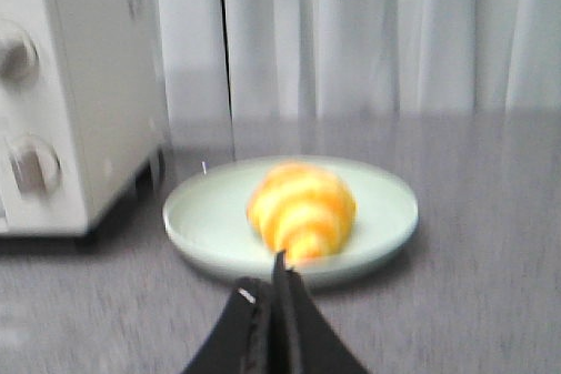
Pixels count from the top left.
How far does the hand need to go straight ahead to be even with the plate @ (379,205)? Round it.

32 cm from the fingertips.

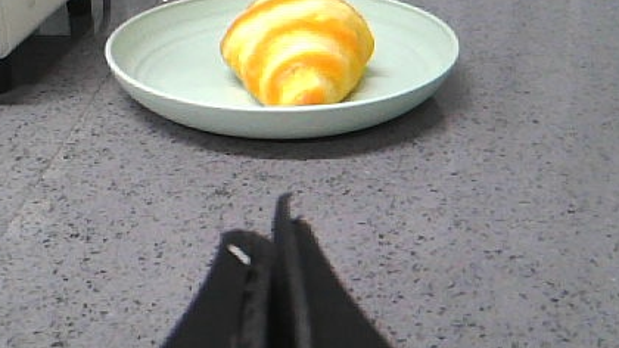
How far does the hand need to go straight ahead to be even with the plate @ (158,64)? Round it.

31 cm from the fingertips.

